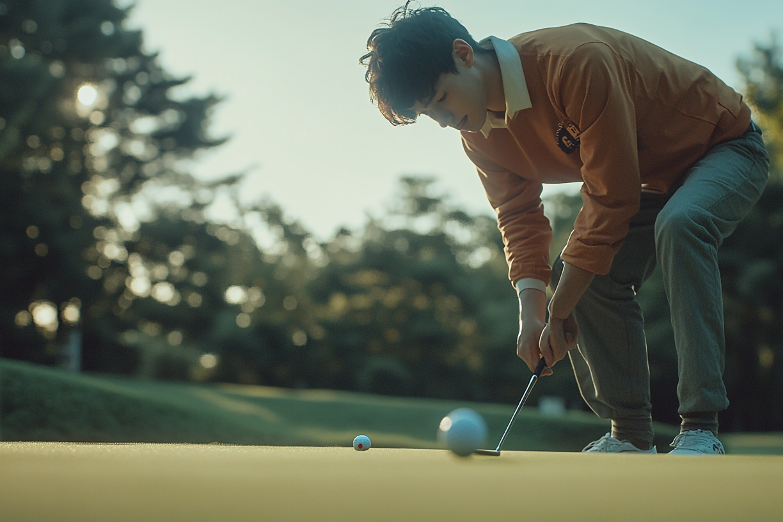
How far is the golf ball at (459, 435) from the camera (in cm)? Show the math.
Edge pixels: (437, 432), (487, 432)
Actual size ≈ 13.7 cm
Size in the image = 487 - 437 = 50 px
Focal length ≈ 750 px
Distance from the camera = focal length × actual size / size in the image = 750 × 13.7 / 50 = 205.5 cm
